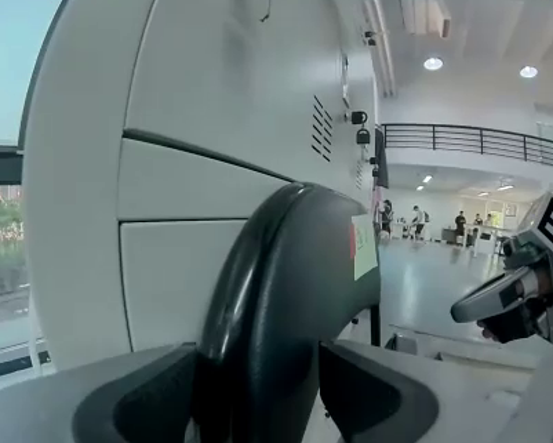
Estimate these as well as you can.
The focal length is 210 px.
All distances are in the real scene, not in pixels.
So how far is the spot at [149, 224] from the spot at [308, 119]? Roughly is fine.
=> 174 mm.
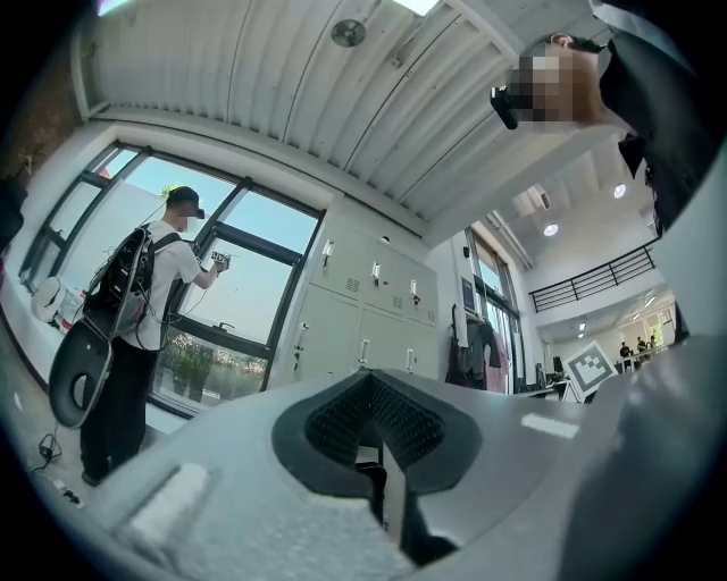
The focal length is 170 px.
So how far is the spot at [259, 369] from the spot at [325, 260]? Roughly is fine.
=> 993 mm.
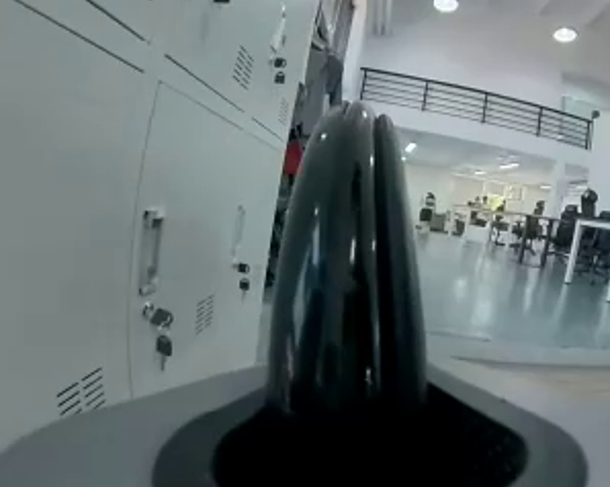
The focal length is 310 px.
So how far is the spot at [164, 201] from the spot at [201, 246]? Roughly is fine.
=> 135 mm.
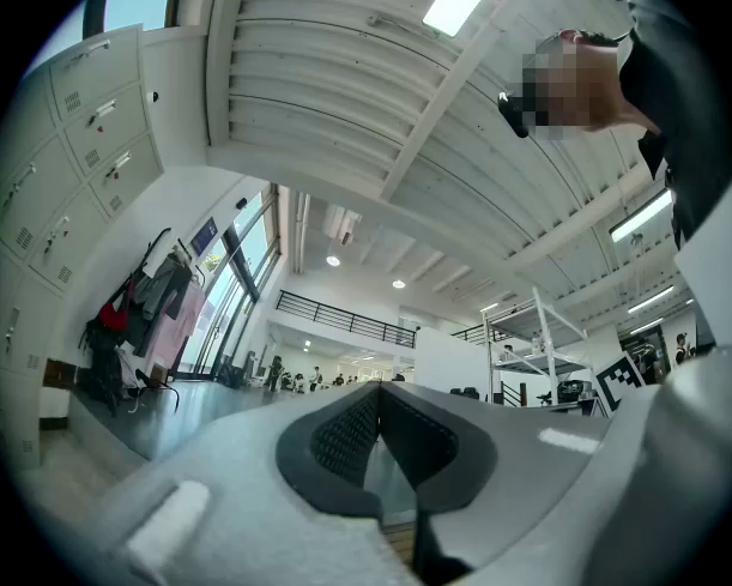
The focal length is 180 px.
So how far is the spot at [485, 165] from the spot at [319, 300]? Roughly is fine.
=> 6241 mm.
